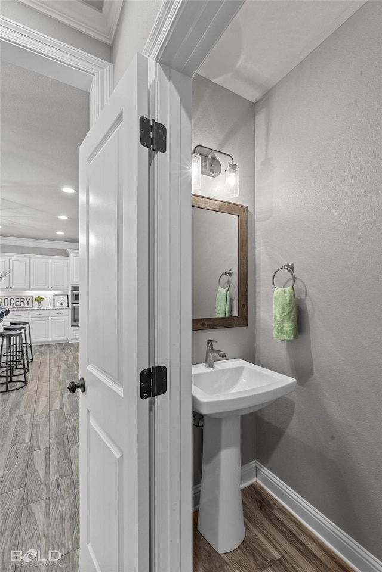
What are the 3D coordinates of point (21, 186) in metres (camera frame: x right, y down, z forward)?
(-2.30, -1.35, 3.97)

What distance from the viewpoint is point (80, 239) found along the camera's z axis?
140cm

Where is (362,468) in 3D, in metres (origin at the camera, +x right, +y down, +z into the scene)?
(0.81, 0.86, 1.38)

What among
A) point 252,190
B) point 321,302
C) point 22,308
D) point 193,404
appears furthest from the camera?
point 22,308

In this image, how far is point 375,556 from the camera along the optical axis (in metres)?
1.31

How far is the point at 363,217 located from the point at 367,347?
618 mm

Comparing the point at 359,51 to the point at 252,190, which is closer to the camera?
the point at 359,51

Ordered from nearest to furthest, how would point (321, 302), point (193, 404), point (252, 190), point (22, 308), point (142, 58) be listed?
point (142, 58), point (193, 404), point (321, 302), point (252, 190), point (22, 308)

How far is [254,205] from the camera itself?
6.66 feet

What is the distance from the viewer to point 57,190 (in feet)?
13.5

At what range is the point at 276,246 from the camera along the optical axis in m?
1.88

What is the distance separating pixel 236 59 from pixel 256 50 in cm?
12

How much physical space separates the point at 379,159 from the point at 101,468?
5.81 feet

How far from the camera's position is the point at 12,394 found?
12.9 ft

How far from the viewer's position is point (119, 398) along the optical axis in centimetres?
96

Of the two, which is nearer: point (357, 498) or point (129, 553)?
point (129, 553)

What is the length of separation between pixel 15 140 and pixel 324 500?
3.66m

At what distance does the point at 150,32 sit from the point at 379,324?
1.45 meters

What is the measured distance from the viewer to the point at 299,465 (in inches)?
67.0

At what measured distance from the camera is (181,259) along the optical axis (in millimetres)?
960

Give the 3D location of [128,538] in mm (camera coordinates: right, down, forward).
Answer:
(-196, 788, 912)

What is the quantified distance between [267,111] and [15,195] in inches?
153
